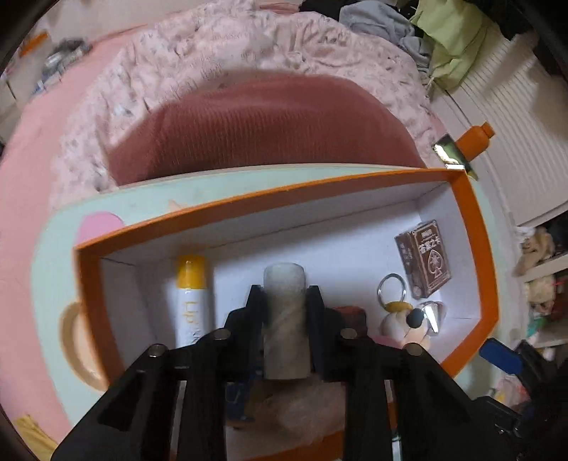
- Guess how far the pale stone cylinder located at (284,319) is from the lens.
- Seen from the camera, the pale stone cylinder located at (284,319) lies at a depth of 0.106 m.
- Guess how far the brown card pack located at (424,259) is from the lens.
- Seen from the camera, the brown card pack located at (424,259) lies at a depth of 0.142 m.
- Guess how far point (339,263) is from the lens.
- Seen from the camera, point (339,263) lies at a depth of 0.150 m.
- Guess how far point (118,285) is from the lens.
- Seen from the camera, point (118,285) lies at a depth of 0.087 m.
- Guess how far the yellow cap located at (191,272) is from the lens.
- Seen from the camera, the yellow cap located at (191,272) lies at a depth of 0.119 m.
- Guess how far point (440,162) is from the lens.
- Seen from the camera, point (440,162) lies at a depth of 0.431 m.
